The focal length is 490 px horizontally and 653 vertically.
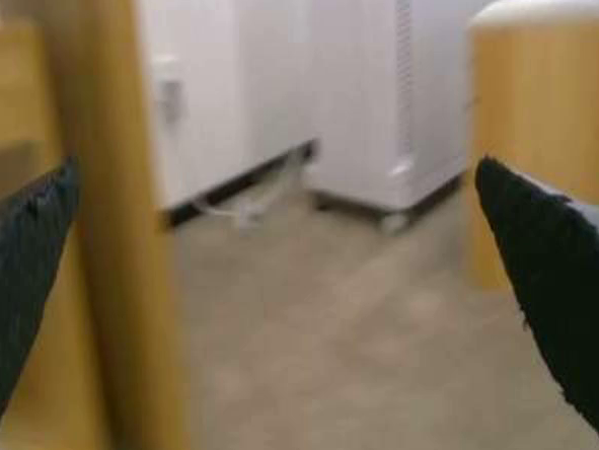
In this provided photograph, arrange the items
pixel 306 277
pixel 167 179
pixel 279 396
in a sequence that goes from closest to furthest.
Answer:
pixel 279 396
pixel 306 277
pixel 167 179

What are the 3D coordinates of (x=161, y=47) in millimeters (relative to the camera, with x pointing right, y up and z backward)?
(-371, 359, -1265)

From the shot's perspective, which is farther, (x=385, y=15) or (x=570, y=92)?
(x=385, y=15)

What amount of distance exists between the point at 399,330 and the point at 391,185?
1.298 ft

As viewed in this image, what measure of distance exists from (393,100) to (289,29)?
0.541 m

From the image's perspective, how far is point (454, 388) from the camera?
79.3cm

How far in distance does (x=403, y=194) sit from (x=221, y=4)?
2.157 feet

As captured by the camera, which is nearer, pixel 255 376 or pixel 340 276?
pixel 255 376

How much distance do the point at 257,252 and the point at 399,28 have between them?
518 mm

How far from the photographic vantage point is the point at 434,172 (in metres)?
1.238

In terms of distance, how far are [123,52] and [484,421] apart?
61.4 cm

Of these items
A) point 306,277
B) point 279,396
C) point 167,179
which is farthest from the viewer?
point 167,179

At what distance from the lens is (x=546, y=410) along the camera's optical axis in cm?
75.0

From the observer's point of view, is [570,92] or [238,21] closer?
[570,92]

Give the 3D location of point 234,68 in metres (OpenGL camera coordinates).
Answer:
(-0.198, 0.355, -1.453)

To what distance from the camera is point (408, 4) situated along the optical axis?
3.627ft

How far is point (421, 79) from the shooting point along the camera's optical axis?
3.775 ft

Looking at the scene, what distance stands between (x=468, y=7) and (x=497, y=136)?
16.52 inches

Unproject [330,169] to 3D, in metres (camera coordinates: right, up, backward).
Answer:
(0.082, 0.115, -1.363)

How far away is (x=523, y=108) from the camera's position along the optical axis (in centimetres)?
93.2

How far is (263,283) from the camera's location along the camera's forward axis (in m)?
1.095

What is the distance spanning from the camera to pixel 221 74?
4.657 feet

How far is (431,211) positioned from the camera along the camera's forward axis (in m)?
1.363
